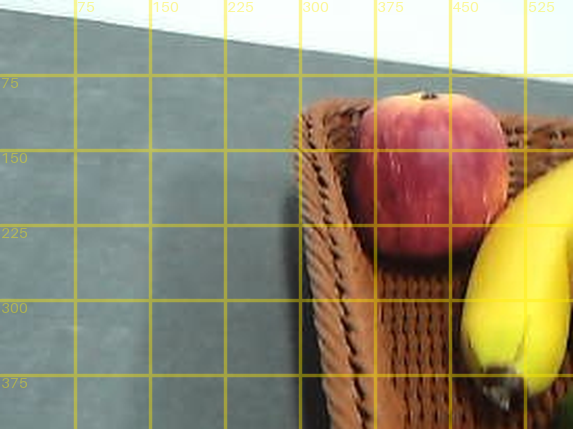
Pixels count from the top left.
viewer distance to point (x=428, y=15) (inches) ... 28.8
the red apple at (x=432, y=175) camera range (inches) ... 15.2
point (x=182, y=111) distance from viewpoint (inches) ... 23.2
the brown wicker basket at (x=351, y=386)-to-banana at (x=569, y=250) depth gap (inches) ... 4.3
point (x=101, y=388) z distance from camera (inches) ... 13.1
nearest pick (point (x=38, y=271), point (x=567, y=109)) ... point (x=38, y=271)
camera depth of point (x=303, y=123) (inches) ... 16.4
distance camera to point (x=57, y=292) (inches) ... 15.1
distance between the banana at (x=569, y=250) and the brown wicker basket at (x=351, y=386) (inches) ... 5.8
